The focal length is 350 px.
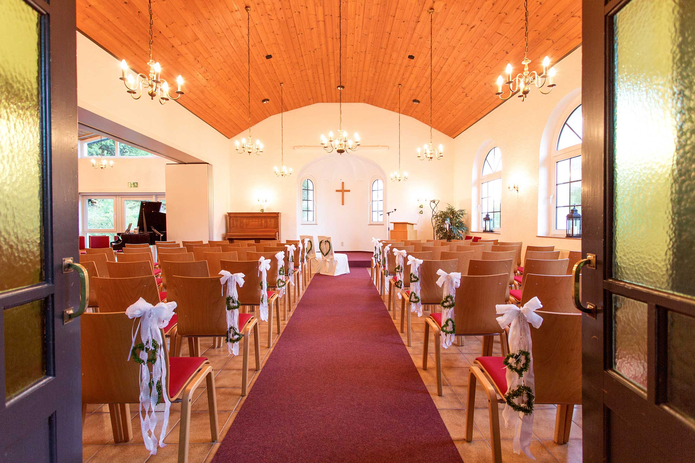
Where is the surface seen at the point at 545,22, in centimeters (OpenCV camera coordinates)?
(299, -316, 535)

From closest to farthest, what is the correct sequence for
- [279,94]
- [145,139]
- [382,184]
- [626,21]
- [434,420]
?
[626,21] → [434,420] → [145,139] → [279,94] → [382,184]

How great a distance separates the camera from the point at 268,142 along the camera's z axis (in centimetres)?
1137

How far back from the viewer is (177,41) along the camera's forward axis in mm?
5859

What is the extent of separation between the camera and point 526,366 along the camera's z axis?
1410 millimetres

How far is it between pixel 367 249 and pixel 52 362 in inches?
484

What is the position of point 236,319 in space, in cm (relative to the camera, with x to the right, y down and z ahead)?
(-73, 58, 232)

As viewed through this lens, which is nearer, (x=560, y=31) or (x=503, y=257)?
(x=503, y=257)

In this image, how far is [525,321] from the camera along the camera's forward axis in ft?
4.54

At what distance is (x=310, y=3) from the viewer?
6.20 meters

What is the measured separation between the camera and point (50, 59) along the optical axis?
102 cm

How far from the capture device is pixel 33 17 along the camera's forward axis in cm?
98

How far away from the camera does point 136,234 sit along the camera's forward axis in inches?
331

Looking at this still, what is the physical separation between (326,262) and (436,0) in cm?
544

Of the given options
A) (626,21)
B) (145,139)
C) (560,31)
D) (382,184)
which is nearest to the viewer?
(626,21)

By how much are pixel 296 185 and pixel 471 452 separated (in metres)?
10.2

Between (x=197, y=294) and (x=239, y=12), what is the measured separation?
5.54m

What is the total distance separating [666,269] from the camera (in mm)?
869

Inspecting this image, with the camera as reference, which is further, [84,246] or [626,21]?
[84,246]

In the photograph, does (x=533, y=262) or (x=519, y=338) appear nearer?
(x=519, y=338)

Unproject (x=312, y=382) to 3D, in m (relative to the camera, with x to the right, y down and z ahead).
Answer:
(-0.26, 1.12, 2.63)

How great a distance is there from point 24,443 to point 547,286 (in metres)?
2.55

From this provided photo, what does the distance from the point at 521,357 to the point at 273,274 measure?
291cm
